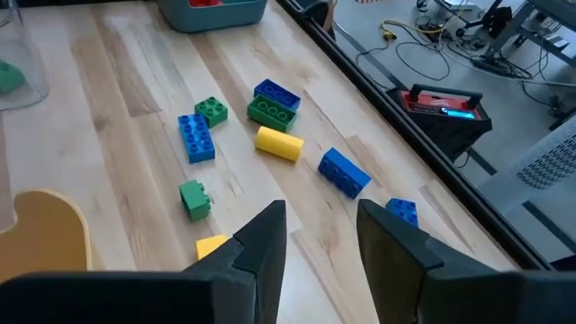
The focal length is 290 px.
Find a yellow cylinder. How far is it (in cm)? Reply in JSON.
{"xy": [277, 142], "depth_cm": 37.9}
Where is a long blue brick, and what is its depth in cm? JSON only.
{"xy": [195, 138], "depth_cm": 36.3}
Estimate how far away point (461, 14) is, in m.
2.945
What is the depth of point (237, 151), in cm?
38.8
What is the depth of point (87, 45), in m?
0.449
